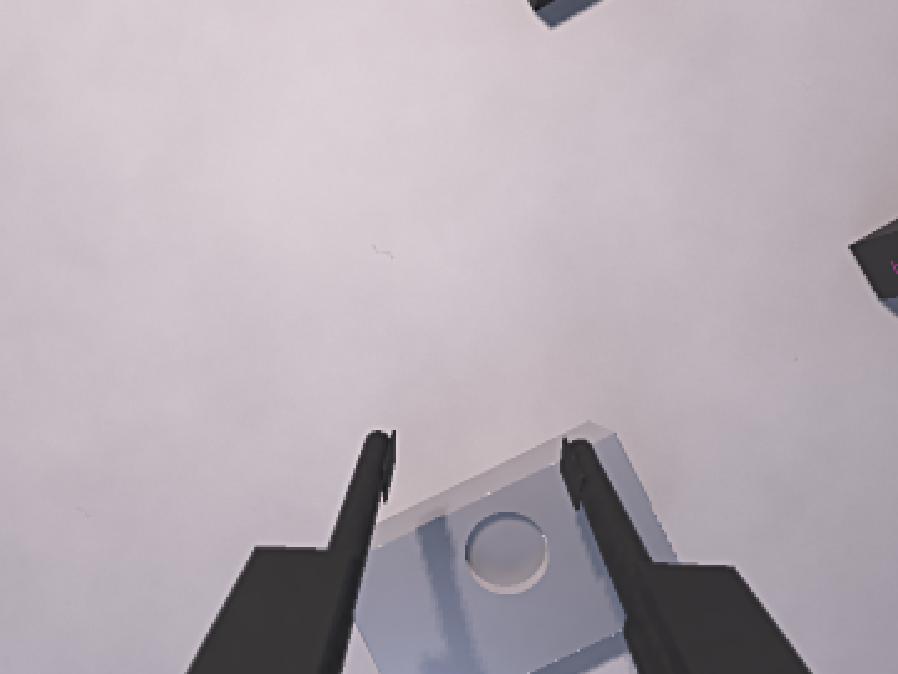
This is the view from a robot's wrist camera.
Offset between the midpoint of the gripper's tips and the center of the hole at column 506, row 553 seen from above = 46 millimeters
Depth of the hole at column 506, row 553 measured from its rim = 7 millimeters
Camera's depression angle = 87 degrees
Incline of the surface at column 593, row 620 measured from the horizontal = 0 degrees
